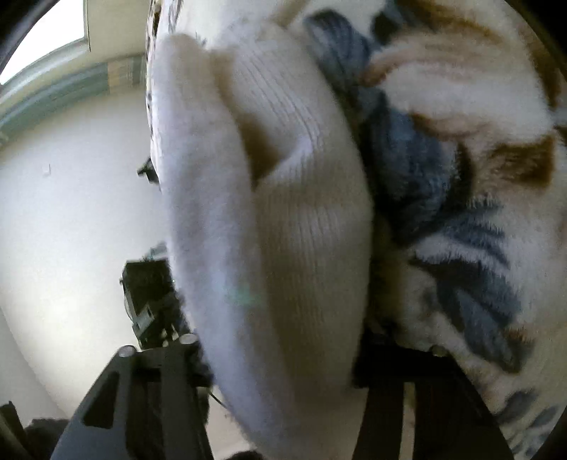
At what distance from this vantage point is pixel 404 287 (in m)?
0.081

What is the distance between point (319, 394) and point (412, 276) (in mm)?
59

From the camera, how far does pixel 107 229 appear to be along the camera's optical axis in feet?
4.180

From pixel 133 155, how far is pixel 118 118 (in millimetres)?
449

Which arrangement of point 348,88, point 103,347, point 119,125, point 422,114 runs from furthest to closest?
point 119,125, point 103,347, point 348,88, point 422,114

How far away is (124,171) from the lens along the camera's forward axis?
4.631 feet

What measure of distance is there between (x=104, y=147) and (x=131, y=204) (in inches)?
25.05

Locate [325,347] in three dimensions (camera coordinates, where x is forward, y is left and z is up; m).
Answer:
(0.067, -0.015, -0.035)

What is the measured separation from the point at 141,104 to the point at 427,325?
2.319 m

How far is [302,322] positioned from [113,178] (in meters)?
1.951

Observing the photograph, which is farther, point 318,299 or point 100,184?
point 100,184

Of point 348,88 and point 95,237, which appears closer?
point 348,88

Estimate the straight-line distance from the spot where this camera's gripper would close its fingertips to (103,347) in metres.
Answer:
1.546

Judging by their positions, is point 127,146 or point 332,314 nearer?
point 332,314

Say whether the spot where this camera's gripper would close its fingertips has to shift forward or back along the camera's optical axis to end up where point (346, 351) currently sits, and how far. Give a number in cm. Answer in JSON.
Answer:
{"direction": "back", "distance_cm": 5.8}

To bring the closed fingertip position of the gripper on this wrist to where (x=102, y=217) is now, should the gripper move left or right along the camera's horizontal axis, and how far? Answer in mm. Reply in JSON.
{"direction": "left", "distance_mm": 1347}

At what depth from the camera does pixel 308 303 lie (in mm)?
66

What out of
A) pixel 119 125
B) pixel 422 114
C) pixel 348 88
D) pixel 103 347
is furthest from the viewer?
pixel 119 125

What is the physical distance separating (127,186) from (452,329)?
1937 mm

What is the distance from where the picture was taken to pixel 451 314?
0.062 m

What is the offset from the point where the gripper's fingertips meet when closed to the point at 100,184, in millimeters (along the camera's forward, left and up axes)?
(1156, 1443, 502)

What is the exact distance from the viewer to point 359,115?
0.263ft

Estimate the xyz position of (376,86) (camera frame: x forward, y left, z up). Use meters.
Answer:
(0.067, -0.040, 0.064)

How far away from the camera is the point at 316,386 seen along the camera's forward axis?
2.61 inches

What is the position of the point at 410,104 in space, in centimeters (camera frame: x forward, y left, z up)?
(5.8, -4.8, 5.1)

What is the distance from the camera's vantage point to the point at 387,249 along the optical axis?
0.086m

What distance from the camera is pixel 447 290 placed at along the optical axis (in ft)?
0.207
